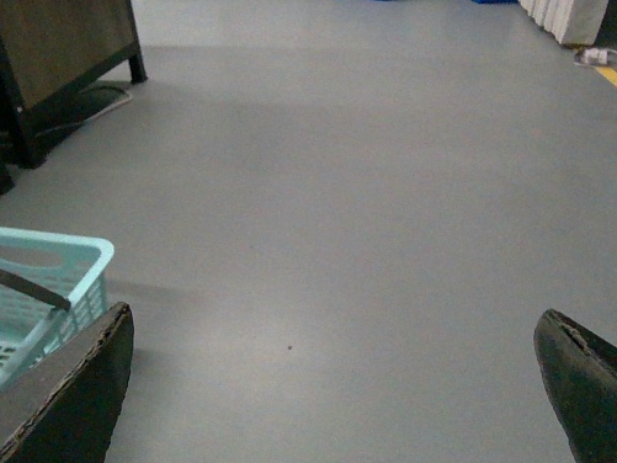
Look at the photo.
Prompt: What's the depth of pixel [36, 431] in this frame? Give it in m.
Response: Somewhere near 0.067 m.

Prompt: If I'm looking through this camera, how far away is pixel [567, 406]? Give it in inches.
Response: It's roughly 3.6 in from the lens.

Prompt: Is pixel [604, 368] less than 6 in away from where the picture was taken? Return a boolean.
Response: true

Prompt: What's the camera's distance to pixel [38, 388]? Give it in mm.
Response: About 72 mm from the camera.

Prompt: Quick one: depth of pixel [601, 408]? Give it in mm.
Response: Depth: 83 mm.

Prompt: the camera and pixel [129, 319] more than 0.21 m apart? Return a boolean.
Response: false

